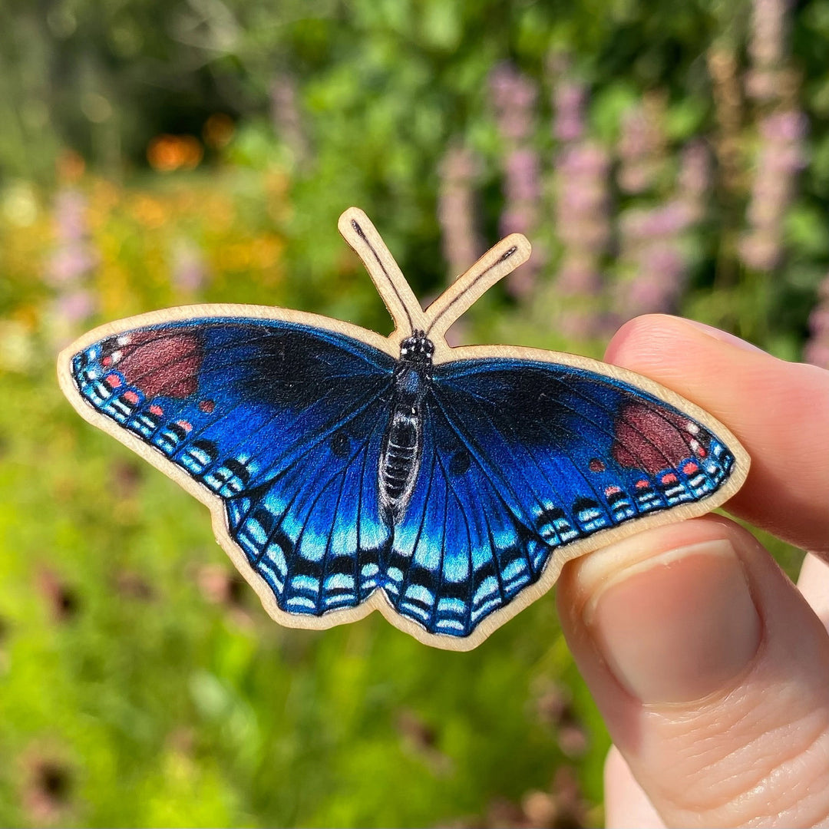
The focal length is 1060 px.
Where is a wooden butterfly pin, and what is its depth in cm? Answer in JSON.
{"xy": [396, 451], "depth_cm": 9.5}
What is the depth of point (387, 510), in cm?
9.6
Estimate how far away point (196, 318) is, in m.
0.094
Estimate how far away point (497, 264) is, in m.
0.088
